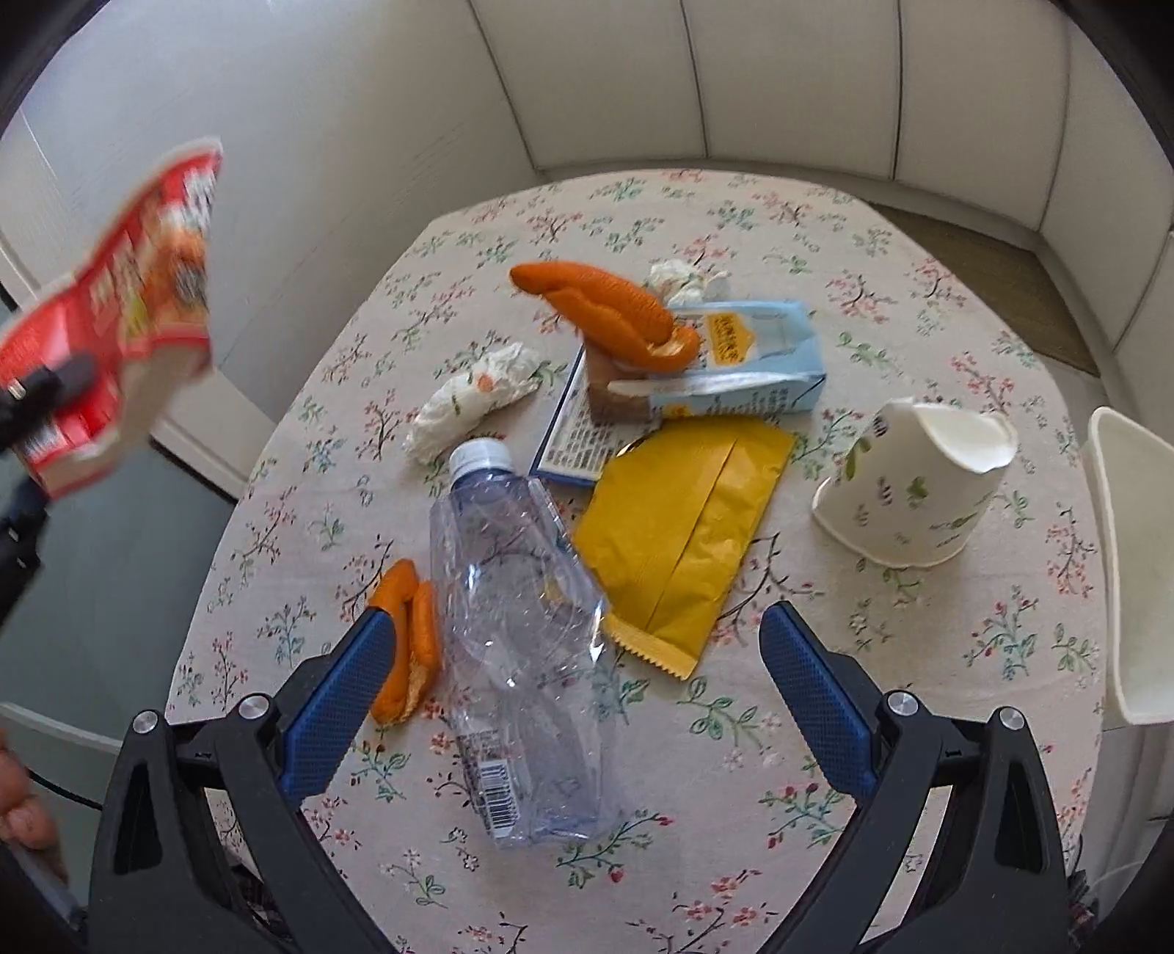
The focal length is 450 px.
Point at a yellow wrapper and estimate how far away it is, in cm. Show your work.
Pixel: (682, 528)
Opposite edges: (593, 492), (743, 559)
Span in the image = √((743 − 593)² + (559 − 492)²) = 164 px
Real span ≈ 7.4 cm
Depth = focal length × real span ÷ span in the image = 450 × 7.4 ÷ 164 = 20.3 cm
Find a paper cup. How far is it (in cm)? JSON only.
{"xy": [916, 492], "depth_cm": 12.6}
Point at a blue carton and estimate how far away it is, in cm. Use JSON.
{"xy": [741, 366], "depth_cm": 20.3}
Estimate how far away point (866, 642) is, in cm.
15.6
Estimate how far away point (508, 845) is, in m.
0.12
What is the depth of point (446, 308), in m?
0.33
